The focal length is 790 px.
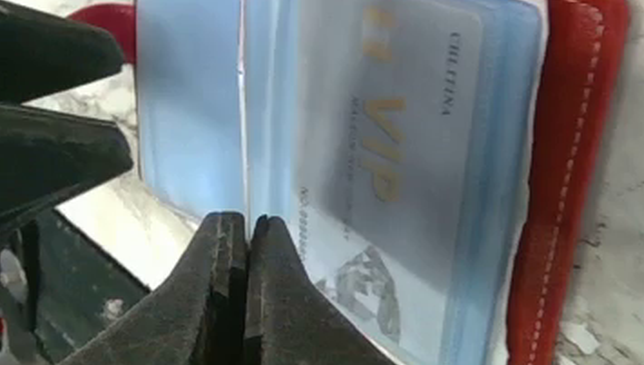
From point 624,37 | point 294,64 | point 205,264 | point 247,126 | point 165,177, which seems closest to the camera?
point 205,264

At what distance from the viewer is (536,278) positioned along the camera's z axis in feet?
0.550

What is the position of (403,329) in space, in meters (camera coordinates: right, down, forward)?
(0.019, 0.035, 0.194)

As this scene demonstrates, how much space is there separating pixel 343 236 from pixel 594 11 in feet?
0.282

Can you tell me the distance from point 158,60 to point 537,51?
5.15 inches

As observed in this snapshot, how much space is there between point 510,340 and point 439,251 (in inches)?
0.96

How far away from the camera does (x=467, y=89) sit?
0.158 m

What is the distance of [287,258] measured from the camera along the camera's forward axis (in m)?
0.118

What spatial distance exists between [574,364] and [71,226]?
25.0cm

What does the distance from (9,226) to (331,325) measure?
126mm

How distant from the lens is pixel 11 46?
20.1 centimetres

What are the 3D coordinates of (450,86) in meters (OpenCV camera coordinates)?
(0.026, -0.020, 0.162)

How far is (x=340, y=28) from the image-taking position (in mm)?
182

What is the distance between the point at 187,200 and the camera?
25.4 centimetres

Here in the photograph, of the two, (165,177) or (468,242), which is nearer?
(468,242)

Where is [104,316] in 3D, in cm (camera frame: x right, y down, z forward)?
(-9.9, 6.1, 35.7)

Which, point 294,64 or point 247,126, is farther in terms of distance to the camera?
point 247,126

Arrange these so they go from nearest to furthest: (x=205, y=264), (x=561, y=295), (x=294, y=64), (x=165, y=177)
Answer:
(x=205, y=264)
(x=561, y=295)
(x=294, y=64)
(x=165, y=177)

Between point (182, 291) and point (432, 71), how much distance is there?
0.270ft

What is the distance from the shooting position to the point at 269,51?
0.203 m

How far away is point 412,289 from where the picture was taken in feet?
0.616

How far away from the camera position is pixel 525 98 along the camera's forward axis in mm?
151

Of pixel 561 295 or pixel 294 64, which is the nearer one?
pixel 561 295
